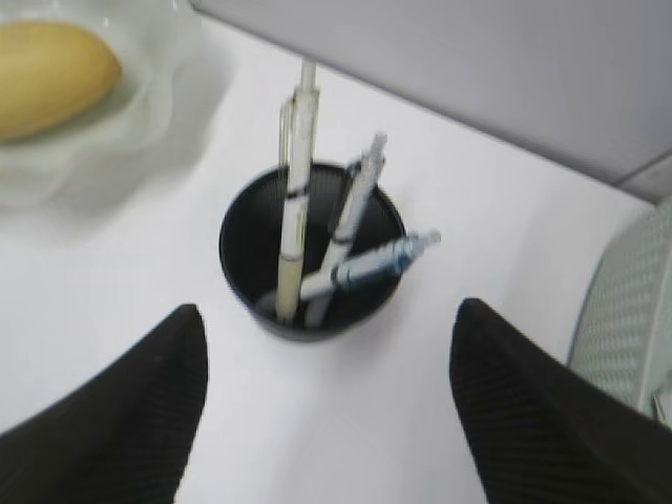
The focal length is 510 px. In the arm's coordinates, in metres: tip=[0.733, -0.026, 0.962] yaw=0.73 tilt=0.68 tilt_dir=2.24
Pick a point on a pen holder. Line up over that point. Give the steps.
Pen holder: at (253, 221)
Where the gripper would land: (313, 354)
Gap right in the image: about -0.031 m
Gap up in the image: about 0.061 m
Image right, in the arm's axes = (cos(yaw), sin(yaw)) = (cos(0.73), sin(0.73)) = (0.745, 0.667)
Image up, in the arm's axes = (-sin(yaw), cos(yaw)) = (-0.667, 0.745)
Move = gap right * image right + gap up * image up = -0.031 * (0.745, 0.667) + 0.061 * (-0.667, 0.745) = (-0.064, 0.025) m
Target = tip + move = (0.733, -0.026) + (-0.064, 0.025) = (0.669, -0.001) m
Length of the move = sqrt((-0.064)^2 + 0.025^2) = 0.069 m
Lined up to begin with (within 0.02 m)? 0.069 >= 0.02, so no
